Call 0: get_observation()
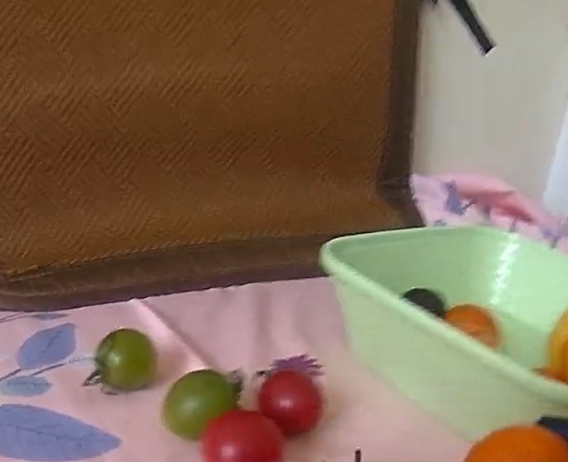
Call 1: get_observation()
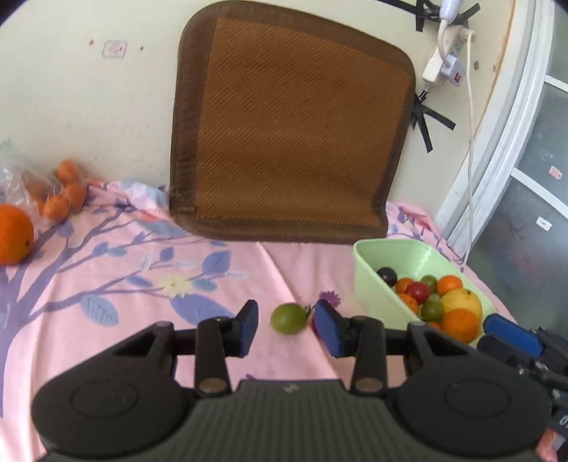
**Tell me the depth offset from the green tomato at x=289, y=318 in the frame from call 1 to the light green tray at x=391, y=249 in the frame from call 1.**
Behind the green tomato at x=289, y=318 in the frame from call 1, at a greater camera distance, sits the light green tray at x=391, y=249 in the frame from call 1, by 0.122 metres.

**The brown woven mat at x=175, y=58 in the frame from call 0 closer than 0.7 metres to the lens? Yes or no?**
yes

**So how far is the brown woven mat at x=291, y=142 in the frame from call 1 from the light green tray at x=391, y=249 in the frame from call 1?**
The straight-line distance between the brown woven mat at x=291, y=142 in the frame from call 1 and the light green tray at x=391, y=249 in the frame from call 1 is 0.205 metres.

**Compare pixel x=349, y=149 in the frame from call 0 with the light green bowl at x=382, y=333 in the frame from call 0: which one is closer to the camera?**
Checking pixel x=349, y=149 in the frame from call 0 against the light green bowl at x=382, y=333 in the frame from call 0, the one with less depth is the light green bowl at x=382, y=333 in the frame from call 0.

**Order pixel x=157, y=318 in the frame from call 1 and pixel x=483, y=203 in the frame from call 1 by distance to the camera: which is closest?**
Between pixel x=157, y=318 in the frame from call 1 and pixel x=483, y=203 in the frame from call 1, the one that comes first in depth is pixel x=157, y=318 in the frame from call 1.

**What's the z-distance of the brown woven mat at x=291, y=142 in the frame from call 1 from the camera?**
The brown woven mat at x=291, y=142 in the frame from call 1 sits 0.366 metres from the camera.

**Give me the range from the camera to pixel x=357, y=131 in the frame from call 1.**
The z-distance from the camera to pixel x=357, y=131 in the frame from call 1 is 0.390 metres.

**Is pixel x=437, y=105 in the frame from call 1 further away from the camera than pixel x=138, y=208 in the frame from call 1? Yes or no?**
yes

